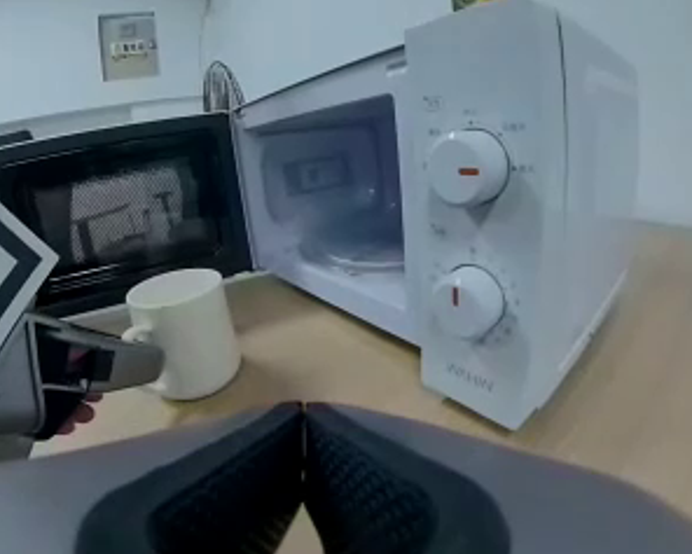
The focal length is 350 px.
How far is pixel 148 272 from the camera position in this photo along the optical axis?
1.433 ft

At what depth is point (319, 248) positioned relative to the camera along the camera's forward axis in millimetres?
462

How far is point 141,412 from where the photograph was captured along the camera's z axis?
0.864 feet

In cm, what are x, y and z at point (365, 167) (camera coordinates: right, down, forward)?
(3.7, -19.4, 60.7)

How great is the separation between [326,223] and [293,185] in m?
0.081

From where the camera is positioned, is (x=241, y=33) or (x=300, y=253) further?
(x=241, y=33)

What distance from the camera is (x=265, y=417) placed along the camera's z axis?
100 millimetres

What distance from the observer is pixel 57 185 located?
0.347 meters

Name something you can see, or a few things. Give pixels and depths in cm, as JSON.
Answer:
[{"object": "small sign", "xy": [125, 45], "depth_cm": 206.4}]

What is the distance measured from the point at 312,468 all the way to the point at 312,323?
28.3cm

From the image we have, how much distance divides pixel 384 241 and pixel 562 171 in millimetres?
317

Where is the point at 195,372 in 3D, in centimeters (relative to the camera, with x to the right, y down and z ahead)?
(-11.9, 7.9, 26.6)

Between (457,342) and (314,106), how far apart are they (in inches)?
9.42

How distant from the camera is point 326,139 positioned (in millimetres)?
545

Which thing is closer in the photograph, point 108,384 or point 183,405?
point 108,384

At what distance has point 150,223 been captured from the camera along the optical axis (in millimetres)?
432

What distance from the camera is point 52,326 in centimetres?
14.4

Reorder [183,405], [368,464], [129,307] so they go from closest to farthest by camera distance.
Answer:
[368,464], [129,307], [183,405]
